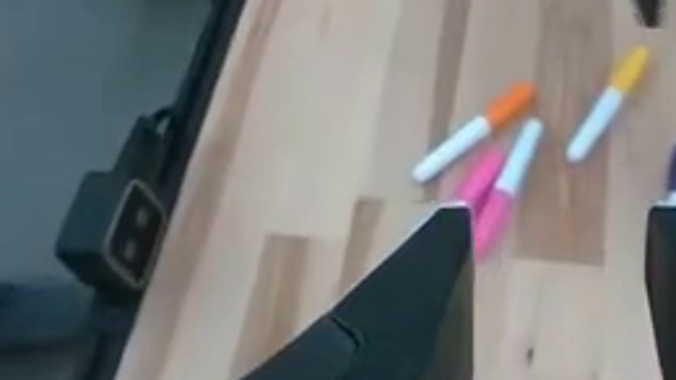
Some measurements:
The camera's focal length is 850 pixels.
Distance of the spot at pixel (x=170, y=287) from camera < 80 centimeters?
Yes
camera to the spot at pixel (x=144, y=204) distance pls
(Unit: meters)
0.444 meters
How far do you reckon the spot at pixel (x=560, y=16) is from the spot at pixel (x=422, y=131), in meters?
0.118 meters
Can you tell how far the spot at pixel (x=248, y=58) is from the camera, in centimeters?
52.3 centimeters
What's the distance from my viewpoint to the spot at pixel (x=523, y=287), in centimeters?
42.7 centimeters
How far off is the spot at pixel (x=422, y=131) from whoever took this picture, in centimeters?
47.9 centimeters
